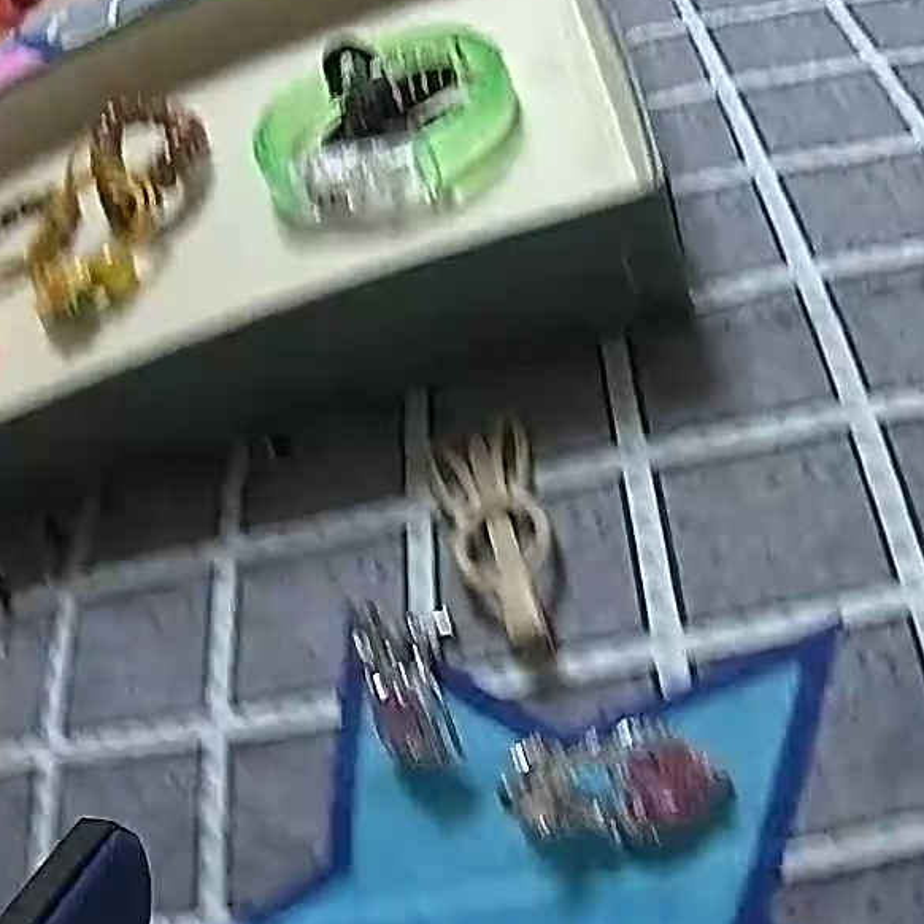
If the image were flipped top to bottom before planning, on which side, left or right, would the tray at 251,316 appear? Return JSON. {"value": "left"}
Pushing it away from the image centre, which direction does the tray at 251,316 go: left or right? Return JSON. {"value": "left"}
